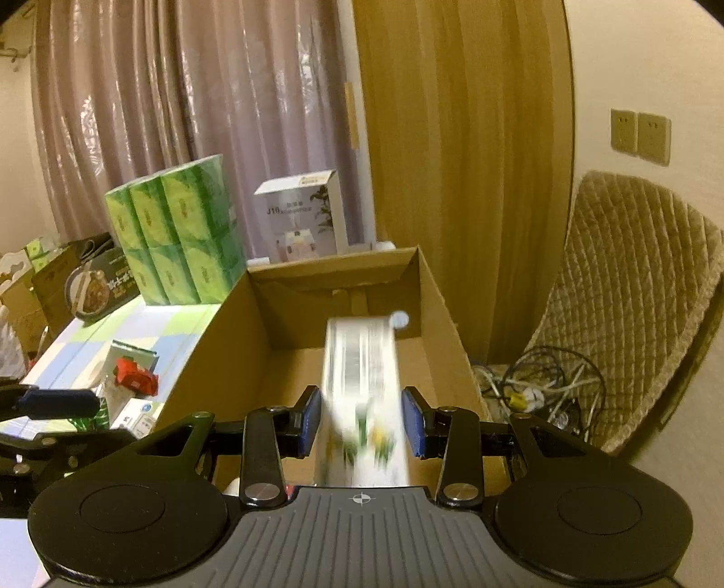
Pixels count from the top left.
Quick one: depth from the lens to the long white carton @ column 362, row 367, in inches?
6 in.
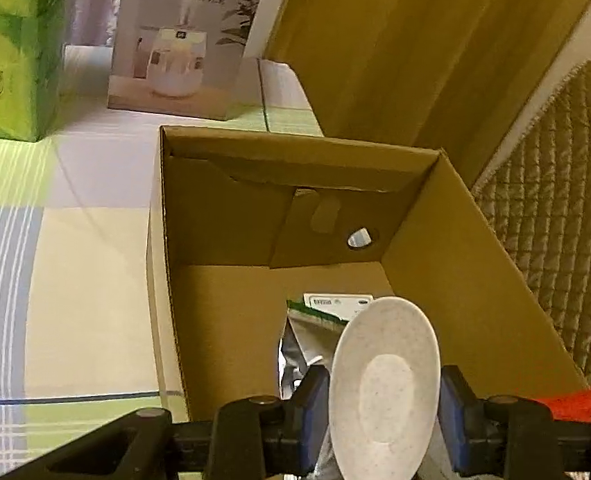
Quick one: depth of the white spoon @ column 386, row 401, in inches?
6 in.
